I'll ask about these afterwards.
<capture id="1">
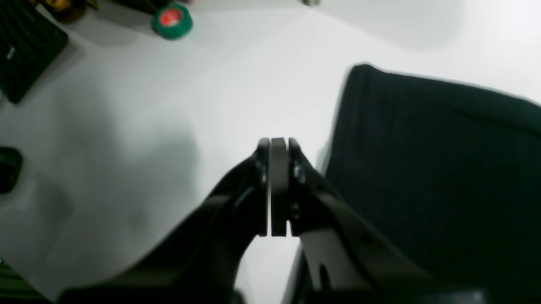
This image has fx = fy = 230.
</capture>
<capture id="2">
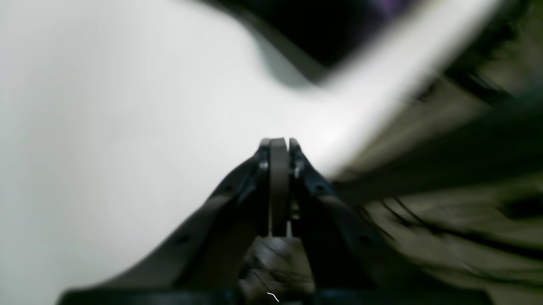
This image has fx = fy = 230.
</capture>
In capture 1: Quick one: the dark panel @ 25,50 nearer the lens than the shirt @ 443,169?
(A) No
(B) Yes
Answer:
(A)
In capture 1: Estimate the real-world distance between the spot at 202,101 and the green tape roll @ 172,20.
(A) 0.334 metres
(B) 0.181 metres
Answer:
(B)
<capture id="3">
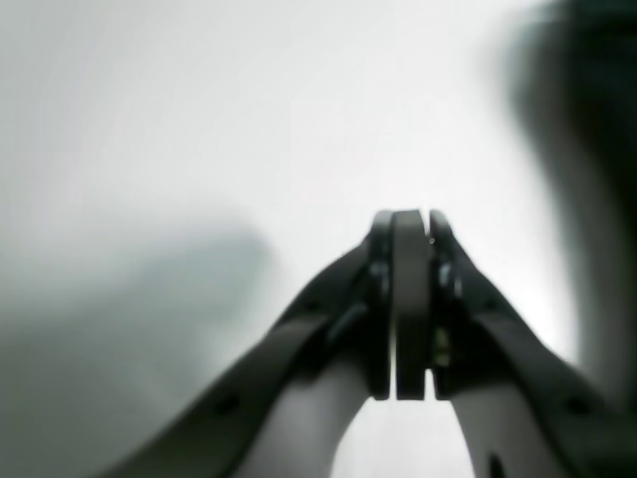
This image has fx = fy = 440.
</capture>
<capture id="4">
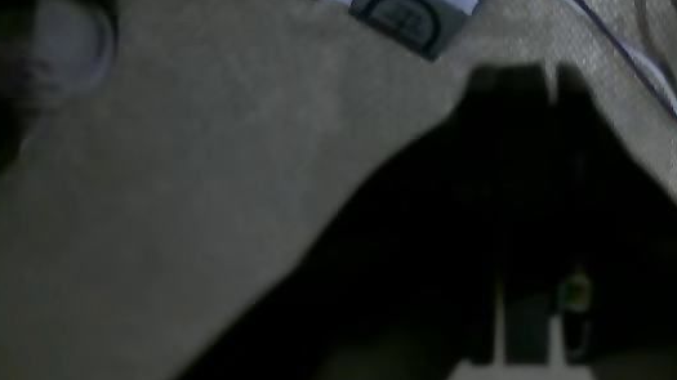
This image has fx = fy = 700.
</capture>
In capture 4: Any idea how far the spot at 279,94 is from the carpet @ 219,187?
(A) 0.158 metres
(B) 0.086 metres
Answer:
(A)
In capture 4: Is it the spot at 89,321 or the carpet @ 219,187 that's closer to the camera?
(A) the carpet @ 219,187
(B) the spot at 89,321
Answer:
(A)
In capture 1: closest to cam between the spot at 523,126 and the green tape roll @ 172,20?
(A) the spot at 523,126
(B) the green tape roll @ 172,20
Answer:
(A)
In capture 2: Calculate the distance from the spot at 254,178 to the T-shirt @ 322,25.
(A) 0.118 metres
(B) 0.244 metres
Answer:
(A)
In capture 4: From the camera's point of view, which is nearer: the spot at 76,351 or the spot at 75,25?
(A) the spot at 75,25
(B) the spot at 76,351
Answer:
(A)
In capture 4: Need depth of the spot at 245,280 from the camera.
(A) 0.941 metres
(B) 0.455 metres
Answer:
(A)
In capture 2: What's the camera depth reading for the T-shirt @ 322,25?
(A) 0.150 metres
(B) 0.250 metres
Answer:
(A)
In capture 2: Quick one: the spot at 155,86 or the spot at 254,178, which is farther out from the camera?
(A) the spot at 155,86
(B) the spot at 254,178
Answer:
(A)
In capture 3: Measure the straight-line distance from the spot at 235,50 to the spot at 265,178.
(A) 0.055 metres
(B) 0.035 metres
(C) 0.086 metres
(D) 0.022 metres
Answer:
(A)
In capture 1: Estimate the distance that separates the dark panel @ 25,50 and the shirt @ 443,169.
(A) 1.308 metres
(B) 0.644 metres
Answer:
(B)
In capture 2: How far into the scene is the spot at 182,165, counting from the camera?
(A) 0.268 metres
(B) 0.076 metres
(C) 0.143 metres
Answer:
(C)
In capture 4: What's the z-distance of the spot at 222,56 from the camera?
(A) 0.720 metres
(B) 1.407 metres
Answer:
(A)
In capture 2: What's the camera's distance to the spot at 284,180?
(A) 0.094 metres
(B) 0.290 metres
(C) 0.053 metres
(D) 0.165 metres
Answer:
(A)
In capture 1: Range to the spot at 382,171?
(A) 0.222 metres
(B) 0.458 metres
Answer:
(A)
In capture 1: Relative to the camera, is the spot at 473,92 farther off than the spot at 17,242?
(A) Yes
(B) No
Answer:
(B)
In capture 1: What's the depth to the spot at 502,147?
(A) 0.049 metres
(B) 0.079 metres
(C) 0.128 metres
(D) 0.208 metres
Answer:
(D)
